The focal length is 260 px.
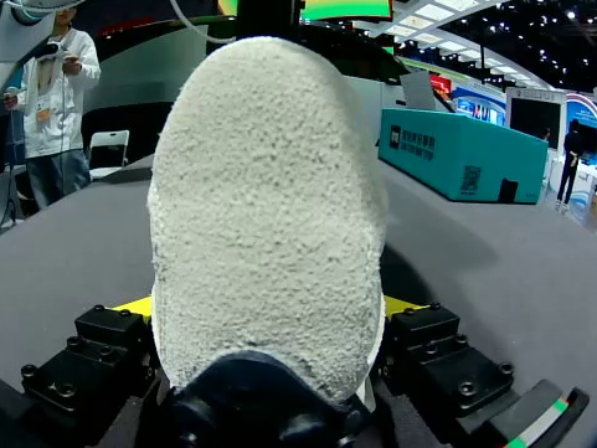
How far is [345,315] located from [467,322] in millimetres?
139

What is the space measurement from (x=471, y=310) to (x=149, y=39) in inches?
125.26

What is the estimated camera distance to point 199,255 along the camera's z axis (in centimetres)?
6.3

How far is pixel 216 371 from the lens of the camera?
2.20 inches

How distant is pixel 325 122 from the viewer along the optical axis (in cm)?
6.5

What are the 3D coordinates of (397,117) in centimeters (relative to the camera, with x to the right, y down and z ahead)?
(24.4, -24.7, 56.1)

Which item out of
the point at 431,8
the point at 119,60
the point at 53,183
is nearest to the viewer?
the point at 53,183

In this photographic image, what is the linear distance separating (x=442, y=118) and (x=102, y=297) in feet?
1.70

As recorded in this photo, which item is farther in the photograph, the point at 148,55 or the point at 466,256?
the point at 148,55

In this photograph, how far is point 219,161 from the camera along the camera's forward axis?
0.207ft

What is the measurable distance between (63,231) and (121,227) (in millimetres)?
73

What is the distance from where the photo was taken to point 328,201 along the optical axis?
2.62 inches

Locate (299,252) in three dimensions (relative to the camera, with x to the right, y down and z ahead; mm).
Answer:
(0, 7, 65)

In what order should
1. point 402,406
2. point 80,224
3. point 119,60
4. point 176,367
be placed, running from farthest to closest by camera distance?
point 119,60, point 80,224, point 402,406, point 176,367

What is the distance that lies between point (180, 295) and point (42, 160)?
1.43m

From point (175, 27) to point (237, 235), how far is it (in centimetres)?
301.7

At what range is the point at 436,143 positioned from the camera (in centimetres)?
41.8

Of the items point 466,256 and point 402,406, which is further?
point 466,256

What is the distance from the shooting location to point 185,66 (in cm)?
209.7

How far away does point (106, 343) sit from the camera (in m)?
0.06

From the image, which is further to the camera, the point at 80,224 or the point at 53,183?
the point at 53,183

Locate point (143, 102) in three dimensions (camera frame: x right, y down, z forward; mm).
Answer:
(-1594, -1257, 2175)

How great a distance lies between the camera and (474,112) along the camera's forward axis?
5.81 meters
